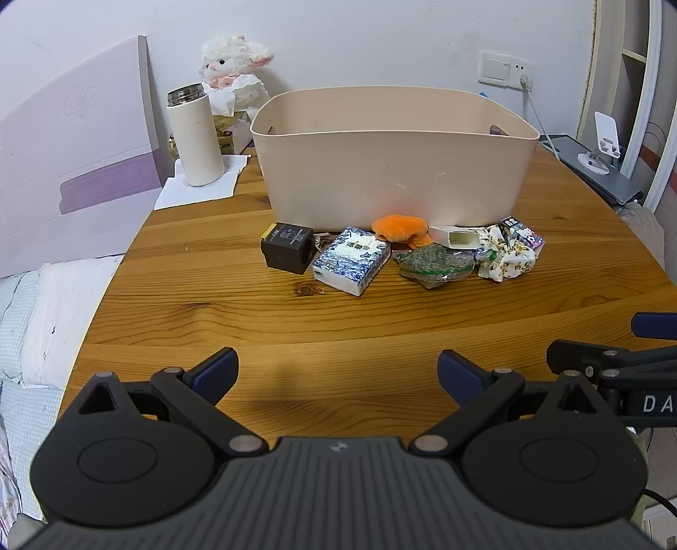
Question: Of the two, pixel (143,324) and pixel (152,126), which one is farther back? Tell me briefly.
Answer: It's pixel (152,126).

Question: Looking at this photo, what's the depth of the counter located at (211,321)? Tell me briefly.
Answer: Close to 26.0 centimetres.

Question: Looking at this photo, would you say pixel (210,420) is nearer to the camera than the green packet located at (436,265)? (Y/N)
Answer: Y.

